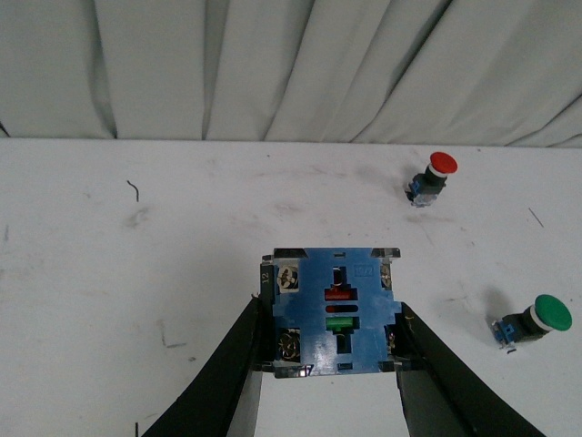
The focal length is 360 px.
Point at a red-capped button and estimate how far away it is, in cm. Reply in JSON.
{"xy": [443, 163], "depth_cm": 46.9}
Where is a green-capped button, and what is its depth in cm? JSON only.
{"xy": [552, 311], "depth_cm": 35.5}
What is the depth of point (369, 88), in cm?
45.8
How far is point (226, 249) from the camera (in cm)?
40.1
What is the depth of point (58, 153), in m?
0.427
